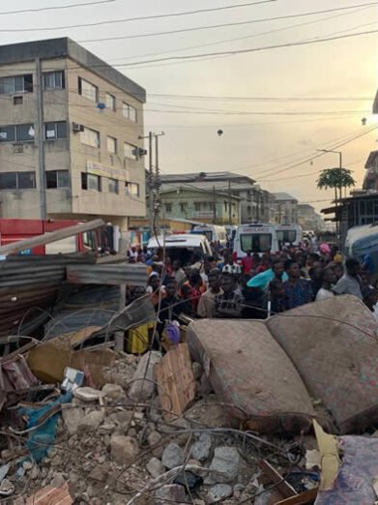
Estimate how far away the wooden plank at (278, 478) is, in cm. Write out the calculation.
Edge pixels: (259, 460), (293, 496)
Actual size ≈ 35.0 cm
Size in the image = sqrt((293 - 259)^2 + (496 - 460)^2) = 50 px
Focal length ≈ 500 px
Distance from the camera = focal length * actual size / size in the image = 500 * 35.0 / 50 = 350.0 cm
